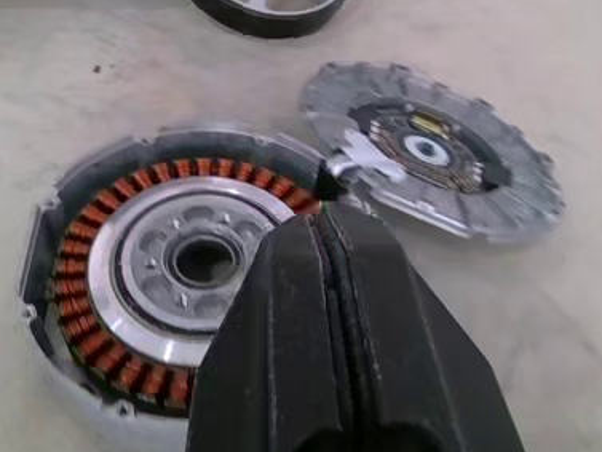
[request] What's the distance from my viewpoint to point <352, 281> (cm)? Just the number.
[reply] 7.4
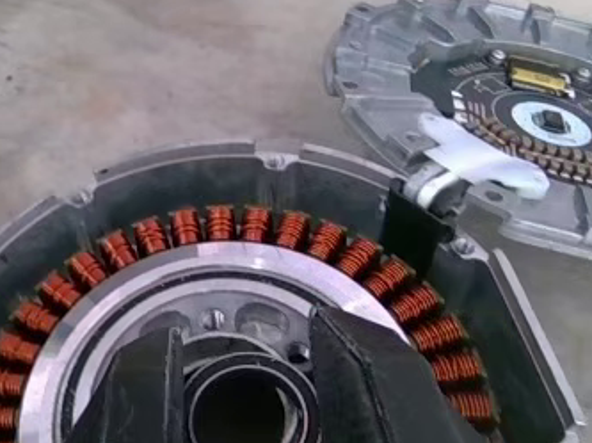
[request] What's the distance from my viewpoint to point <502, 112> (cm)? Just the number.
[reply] 15.3
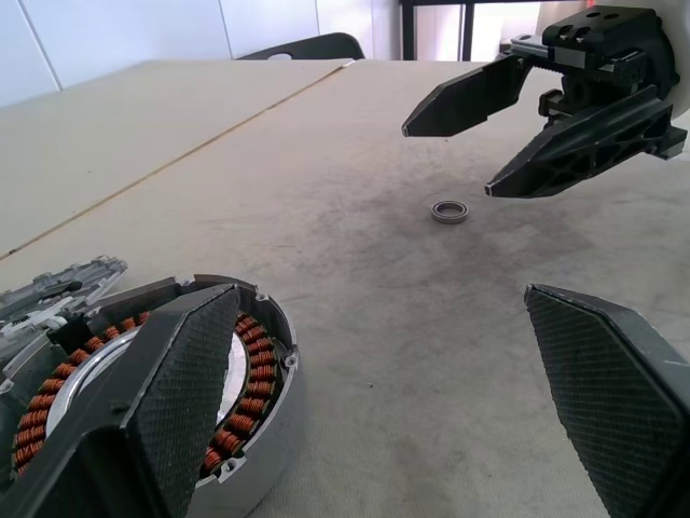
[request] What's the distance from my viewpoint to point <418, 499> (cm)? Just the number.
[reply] 11.4
